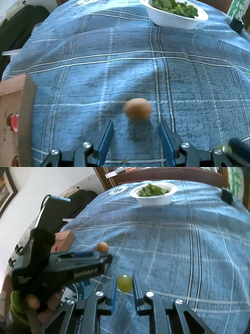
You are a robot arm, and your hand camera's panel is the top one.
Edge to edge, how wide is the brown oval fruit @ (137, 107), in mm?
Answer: 30
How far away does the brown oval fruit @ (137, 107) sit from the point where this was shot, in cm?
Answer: 11.5
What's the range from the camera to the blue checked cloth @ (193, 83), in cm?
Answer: 15.2
